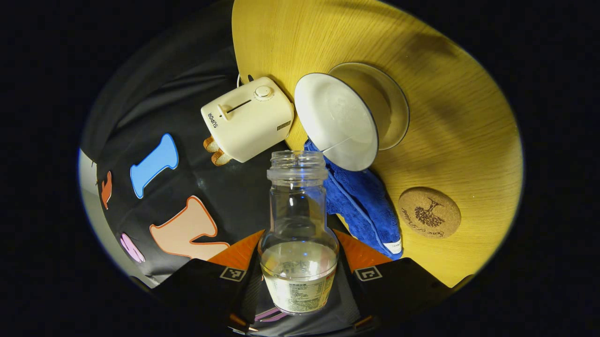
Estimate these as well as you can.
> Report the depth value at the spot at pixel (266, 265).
It's roughly 0.080 m from the lens.
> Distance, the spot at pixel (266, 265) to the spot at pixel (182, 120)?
Straight line: 0.533 m.
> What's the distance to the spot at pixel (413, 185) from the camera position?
Close to 0.149 m.
